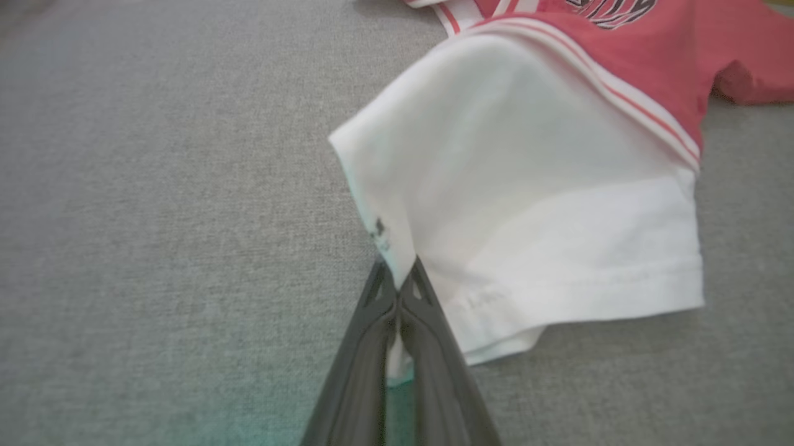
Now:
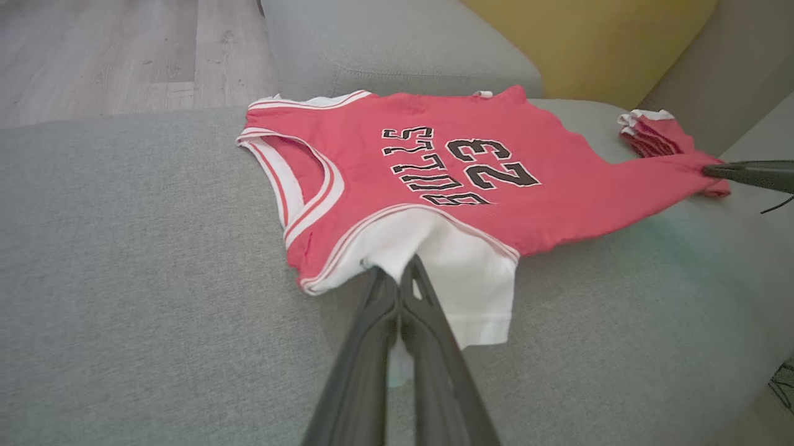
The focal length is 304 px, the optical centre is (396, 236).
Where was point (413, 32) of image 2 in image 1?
out of view
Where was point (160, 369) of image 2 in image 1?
[142, 220]
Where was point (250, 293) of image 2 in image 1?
[293, 146]
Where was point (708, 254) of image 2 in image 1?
out of view
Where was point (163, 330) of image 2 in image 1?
[165, 172]
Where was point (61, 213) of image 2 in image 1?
[119, 50]
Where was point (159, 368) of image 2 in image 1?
[140, 219]
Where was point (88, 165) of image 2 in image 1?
[165, 15]
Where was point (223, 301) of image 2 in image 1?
[253, 149]
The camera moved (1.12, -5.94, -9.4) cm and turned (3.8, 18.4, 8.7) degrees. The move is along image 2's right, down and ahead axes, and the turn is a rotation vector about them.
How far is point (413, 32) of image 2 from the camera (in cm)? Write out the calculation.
In image 1: out of view, so can't triangulate
Depth by eye ≈ 62.9 cm
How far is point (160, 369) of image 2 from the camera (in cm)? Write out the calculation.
In image 1: (142, 220)
Lens distortion: small
Corrected for the turn = (142, 220) rotated by (-3.8, -18.4, -8.7) degrees = (-95, 304)
Parallax in x = -95 - 160 = -255 px
Pixels from centre = -95 - 396 = -491 px
Depth = (focal length × move right - pixels from centre × move ahead) / parallax = (304 × 1.12 - (-491) × (-9.4)) / (-255) = (340.48 - 4615.4) / (-255) = -4274.92 / (-255) = 16.8 cm
